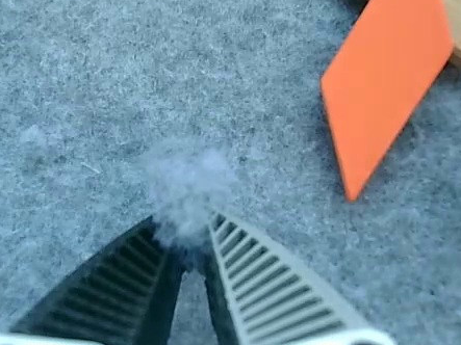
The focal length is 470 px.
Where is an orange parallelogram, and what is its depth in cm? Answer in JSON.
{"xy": [389, 59], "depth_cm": 11.6}
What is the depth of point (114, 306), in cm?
9.1
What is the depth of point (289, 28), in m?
0.134
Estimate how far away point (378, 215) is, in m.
0.125
